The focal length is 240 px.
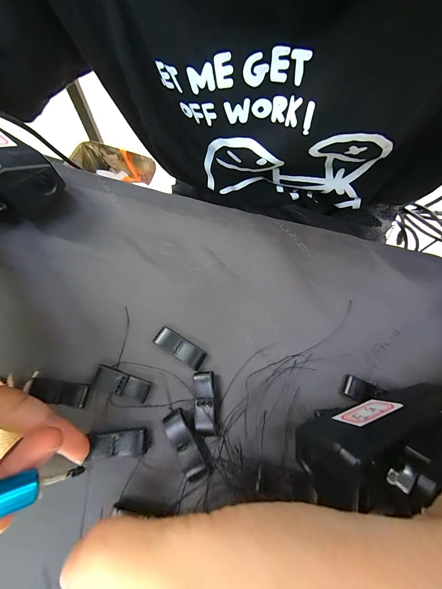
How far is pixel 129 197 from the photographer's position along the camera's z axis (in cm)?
15.9

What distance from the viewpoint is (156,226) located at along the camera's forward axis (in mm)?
149

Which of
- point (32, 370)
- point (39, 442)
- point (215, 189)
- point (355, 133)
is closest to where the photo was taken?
point (39, 442)

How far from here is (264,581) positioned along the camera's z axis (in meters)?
0.041

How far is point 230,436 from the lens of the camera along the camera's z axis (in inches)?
4.47

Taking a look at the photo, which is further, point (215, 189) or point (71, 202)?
point (215, 189)

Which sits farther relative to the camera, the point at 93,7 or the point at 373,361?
the point at 93,7

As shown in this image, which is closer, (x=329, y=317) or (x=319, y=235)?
(x=329, y=317)

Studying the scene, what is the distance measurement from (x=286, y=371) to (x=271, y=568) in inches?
3.45

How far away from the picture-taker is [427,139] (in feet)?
0.630

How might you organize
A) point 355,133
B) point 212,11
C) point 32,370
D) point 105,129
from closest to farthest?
point 32,370, point 212,11, point 355,133, point 105,129

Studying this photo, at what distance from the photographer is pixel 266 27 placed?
153 mm

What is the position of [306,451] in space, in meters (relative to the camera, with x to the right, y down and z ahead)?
(0.034, 0.063, 0.096)

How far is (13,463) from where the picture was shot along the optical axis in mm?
83

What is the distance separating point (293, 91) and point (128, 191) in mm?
137

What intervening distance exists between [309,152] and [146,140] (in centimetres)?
16.9

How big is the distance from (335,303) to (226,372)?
0.242ft

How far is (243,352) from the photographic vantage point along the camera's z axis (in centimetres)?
12.9

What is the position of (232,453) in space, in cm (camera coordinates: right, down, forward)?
(0.5, 7.4, 11.1)

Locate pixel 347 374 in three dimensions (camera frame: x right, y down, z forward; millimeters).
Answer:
(67, 43, 126)

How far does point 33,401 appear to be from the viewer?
0.102m

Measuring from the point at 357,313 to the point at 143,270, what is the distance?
0.126 meters
